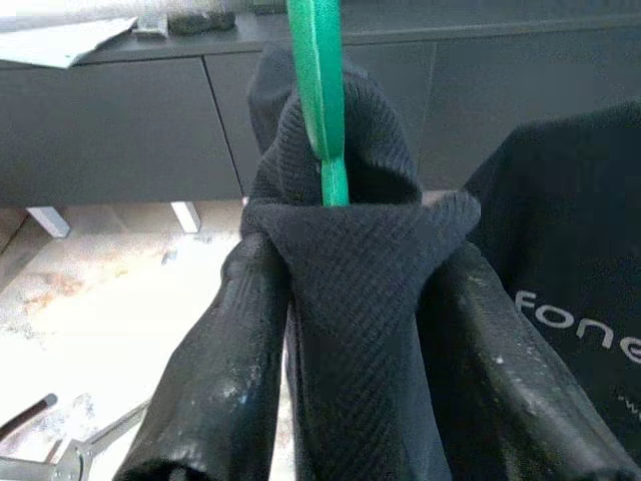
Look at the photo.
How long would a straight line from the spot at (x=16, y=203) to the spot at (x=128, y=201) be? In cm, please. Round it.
Estimated: 25cm.
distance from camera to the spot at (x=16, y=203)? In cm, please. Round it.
87cm, roughly.
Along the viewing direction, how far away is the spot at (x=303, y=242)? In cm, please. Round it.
Around 7cm.
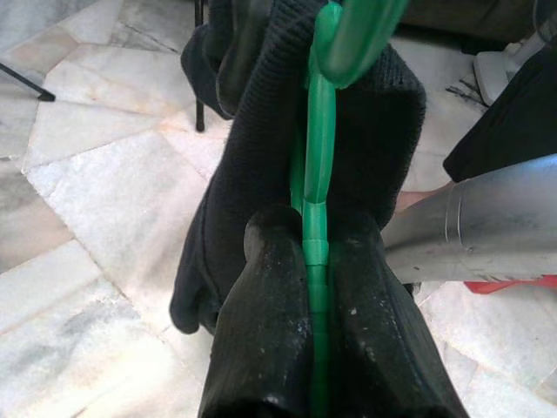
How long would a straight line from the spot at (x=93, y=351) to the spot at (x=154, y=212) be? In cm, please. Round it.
Estimated: 31cm.
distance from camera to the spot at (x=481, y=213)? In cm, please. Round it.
30cm, roughly.
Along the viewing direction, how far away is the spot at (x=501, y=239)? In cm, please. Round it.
Around 28cm.
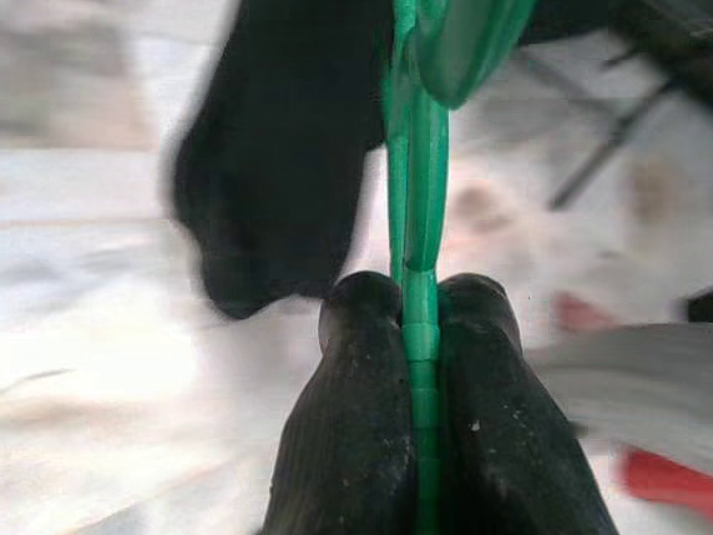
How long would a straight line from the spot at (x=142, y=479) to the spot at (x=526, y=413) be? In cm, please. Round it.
Estimated: 70cm.
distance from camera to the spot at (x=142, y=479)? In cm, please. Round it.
64cm, roughly.
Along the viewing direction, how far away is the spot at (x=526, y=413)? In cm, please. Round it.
Around 6cm.
